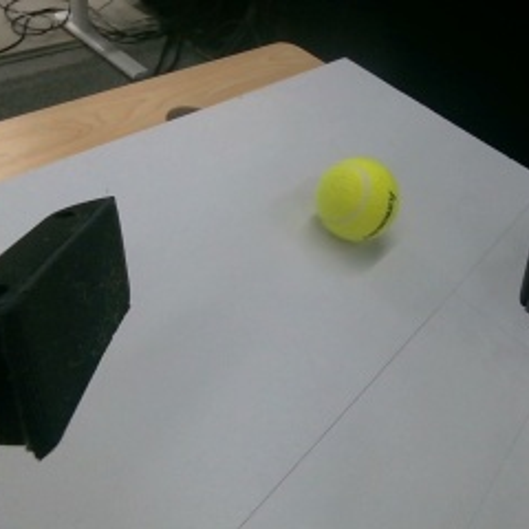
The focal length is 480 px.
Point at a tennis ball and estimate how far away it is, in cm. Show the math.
Location: (358, 188)
Edges: (327, 228), (387, 169)
Span in pixels = √((387 − 327)² + (228 − 169)²) = 84 px
True span ≈ 6.4 cm
Distance from the camera = focal length × true span / span in pixels = 480 × 6.4 / 84 = 36.6 cm
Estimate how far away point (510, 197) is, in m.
0.51
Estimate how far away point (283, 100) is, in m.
0.54
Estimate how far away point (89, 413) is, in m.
0.26
